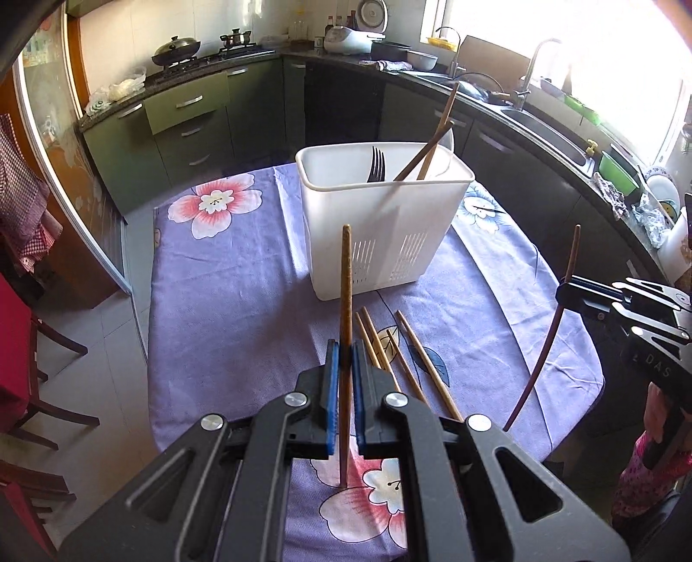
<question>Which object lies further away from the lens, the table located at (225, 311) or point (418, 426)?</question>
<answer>The table located at (225, 311).</answer>
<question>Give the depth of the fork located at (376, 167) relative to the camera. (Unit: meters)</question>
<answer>0.217 meters.</answer>
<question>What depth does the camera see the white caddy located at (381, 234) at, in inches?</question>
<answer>8.8 inches.</answer>
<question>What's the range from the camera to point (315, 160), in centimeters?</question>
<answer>20.5 centimeters.</answer>
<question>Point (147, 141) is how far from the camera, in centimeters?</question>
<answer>104.4 centimeters.</answer>
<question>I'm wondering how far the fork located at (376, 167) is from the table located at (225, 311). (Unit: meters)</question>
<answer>0.223 meters.</answer>
